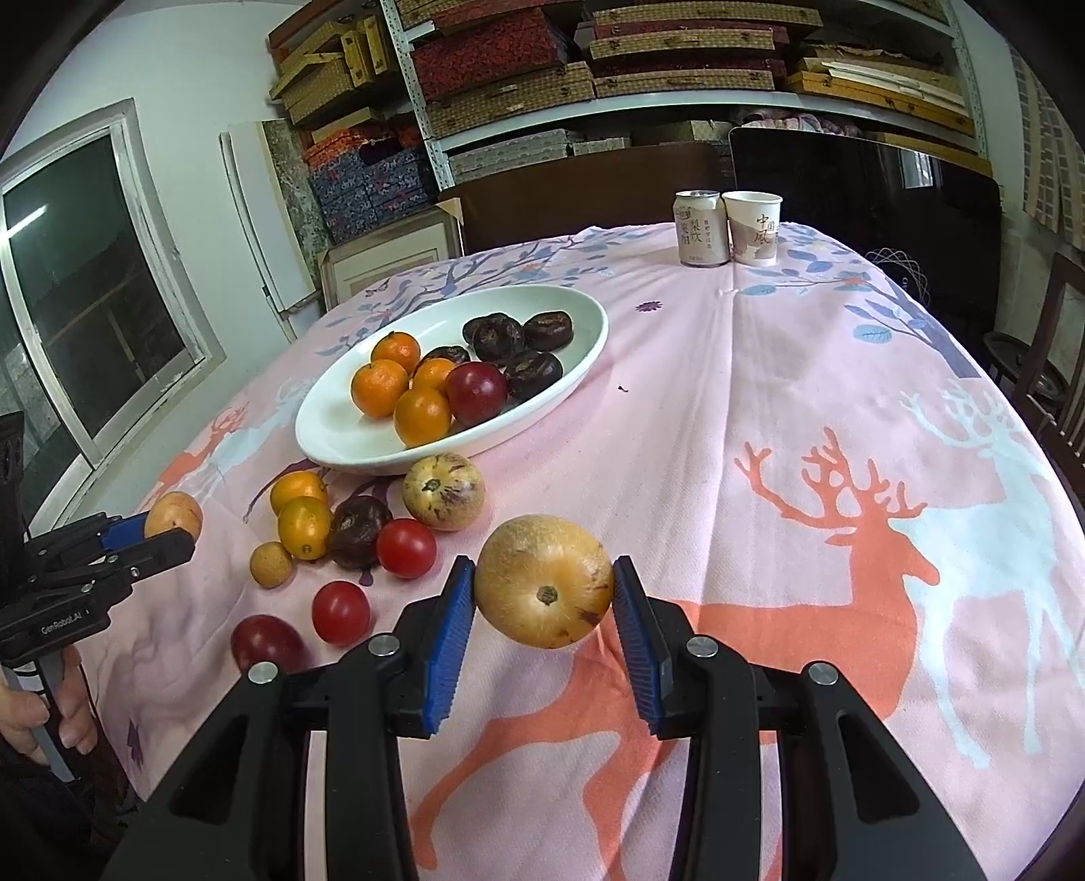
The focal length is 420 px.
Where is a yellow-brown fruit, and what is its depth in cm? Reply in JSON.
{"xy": [544, 581], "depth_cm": 11.0}
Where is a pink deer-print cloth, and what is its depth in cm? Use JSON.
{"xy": [813, 441], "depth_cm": 19.3}
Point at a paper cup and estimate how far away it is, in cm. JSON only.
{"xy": [752, 228], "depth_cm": 37.2}
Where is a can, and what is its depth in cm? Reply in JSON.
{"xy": [701, 228], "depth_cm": 39.9}
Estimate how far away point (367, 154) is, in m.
1.190
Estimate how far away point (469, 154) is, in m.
1.085
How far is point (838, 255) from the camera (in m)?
0.375
